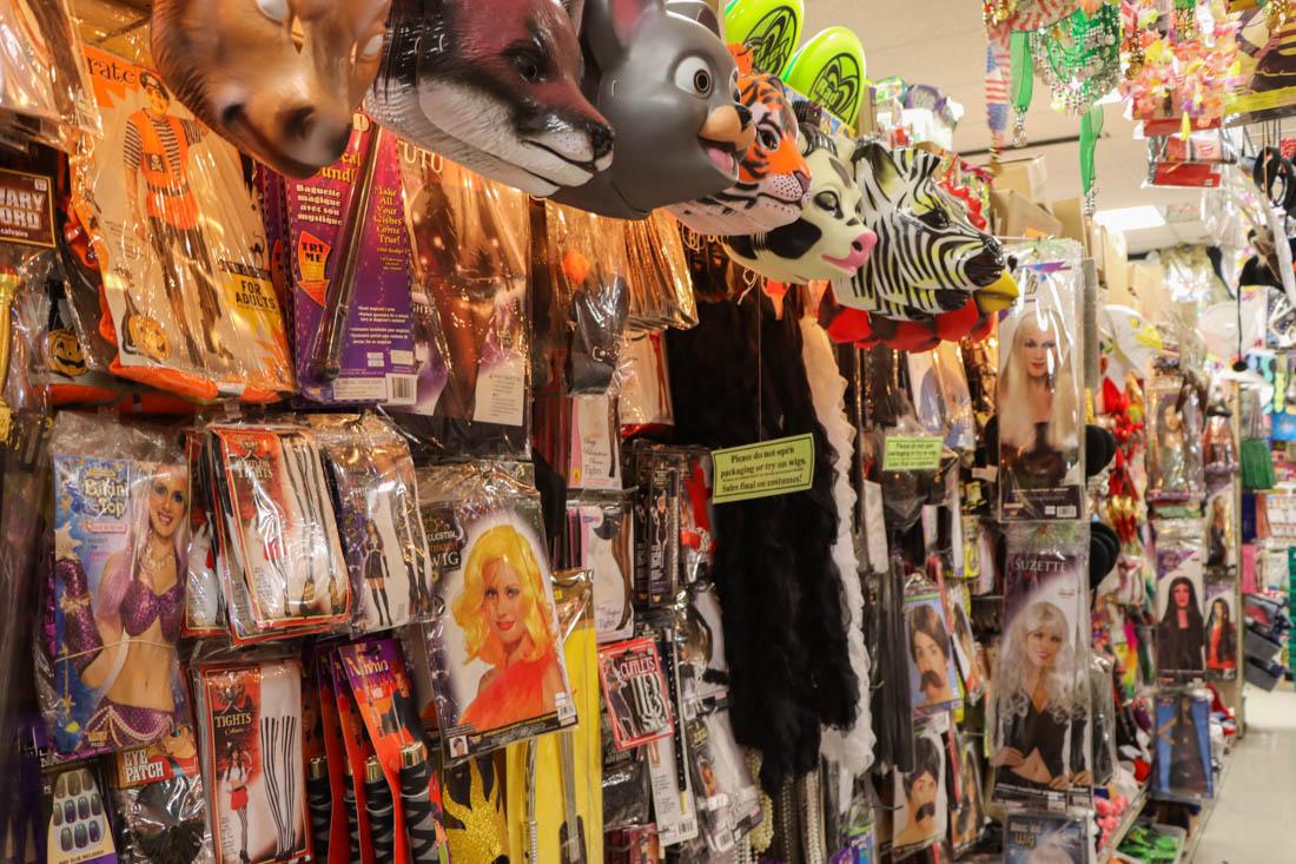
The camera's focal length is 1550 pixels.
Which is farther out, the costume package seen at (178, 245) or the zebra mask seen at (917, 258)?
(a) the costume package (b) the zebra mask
(b) the zebra mask
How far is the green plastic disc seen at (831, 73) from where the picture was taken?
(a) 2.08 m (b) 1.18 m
(a) 2.08 m
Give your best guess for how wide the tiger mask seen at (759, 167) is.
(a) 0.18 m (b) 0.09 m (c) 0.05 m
(a) 0.18 m
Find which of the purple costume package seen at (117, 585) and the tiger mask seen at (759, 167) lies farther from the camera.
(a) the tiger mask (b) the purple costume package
(a) the tiger mask
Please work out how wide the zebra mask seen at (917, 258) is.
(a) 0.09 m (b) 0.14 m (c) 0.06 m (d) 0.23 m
(d) 0.23 m
